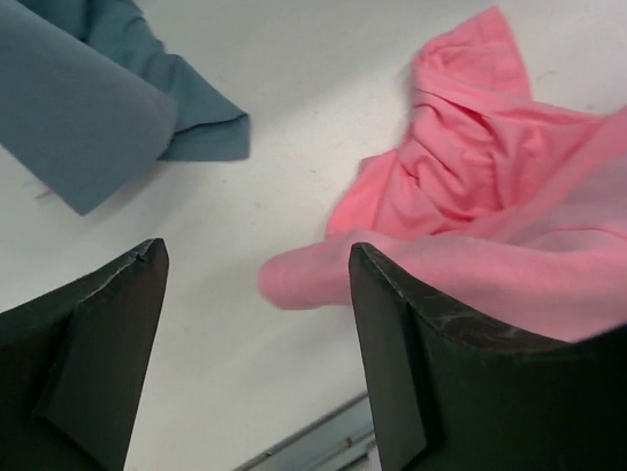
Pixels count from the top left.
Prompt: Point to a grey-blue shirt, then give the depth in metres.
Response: <41, 69>, 0.272 meters

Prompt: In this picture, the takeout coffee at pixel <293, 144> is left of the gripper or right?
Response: not in this picture

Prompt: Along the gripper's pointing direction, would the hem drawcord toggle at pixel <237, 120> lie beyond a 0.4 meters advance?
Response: hem drawcord toggle not visible

